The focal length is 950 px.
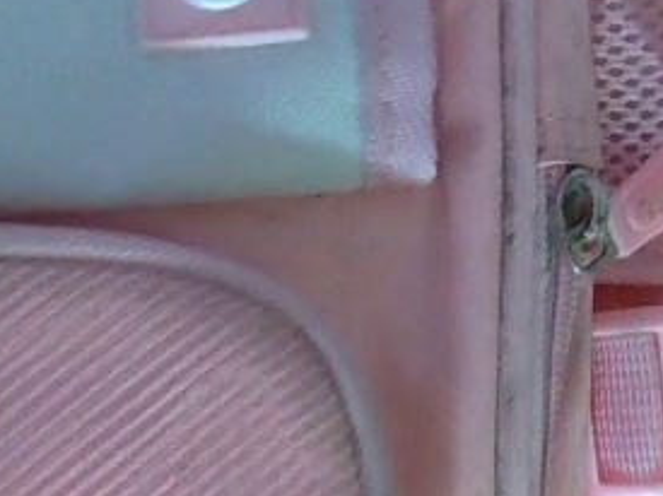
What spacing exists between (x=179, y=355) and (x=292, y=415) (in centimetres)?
1.7

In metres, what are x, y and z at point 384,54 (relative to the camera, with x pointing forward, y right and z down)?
(0.139, 0.008, -0.027)

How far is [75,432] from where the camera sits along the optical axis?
124mm

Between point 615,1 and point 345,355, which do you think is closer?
point 345,355

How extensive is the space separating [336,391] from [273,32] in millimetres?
52

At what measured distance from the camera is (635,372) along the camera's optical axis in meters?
0.153

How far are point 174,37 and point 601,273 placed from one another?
3.00 inches

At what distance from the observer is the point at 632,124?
156mm

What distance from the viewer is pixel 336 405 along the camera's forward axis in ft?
0.424

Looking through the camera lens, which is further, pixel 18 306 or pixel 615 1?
pixel 615 1

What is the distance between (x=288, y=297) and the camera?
0.423ft

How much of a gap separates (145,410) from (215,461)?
1.2 cm

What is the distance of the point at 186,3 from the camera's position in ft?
0.458

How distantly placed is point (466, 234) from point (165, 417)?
5.2cm

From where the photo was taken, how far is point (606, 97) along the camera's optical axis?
0.512ft

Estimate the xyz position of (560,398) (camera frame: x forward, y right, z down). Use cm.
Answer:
(14.5, 3.6, 2.4)

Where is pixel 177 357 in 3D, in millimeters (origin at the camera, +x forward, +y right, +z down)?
(125, -20, 15)

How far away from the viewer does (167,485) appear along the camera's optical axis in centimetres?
12.5

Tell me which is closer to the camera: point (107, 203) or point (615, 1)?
point (107, 203)

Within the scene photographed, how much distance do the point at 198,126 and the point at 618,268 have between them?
71 mm

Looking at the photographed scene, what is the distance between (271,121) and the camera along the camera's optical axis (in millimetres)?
138
